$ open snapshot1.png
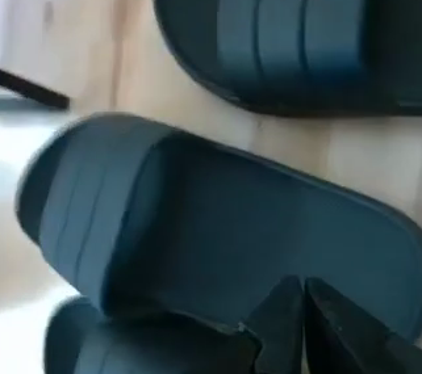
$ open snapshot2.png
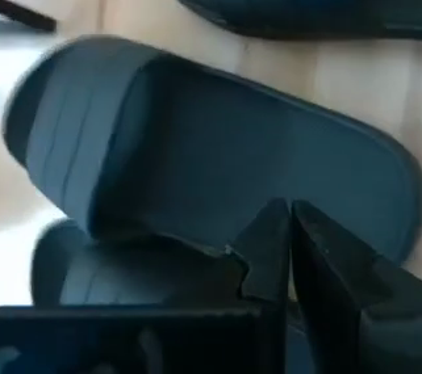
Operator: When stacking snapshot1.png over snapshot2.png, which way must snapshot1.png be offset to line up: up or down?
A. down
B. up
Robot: B.
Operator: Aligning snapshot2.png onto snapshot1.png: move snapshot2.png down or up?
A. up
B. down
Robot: B.
